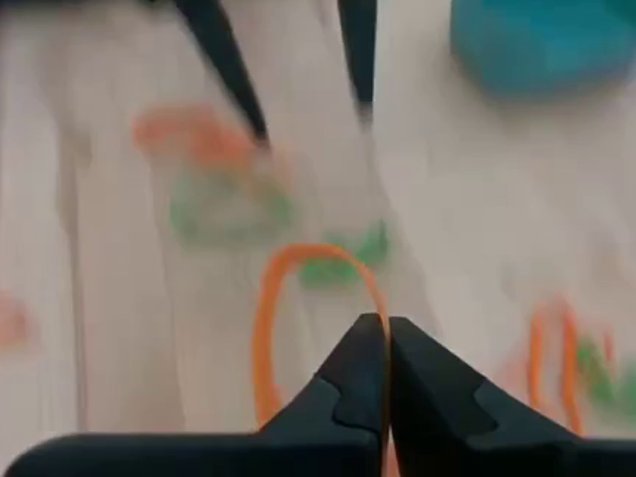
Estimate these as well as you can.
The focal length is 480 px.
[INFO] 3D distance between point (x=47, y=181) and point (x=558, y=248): 322 millimeters
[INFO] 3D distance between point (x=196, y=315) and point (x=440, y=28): 285 millimeters
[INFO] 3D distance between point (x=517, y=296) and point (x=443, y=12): 245 millimeters
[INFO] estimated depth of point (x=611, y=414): 232 millimeters
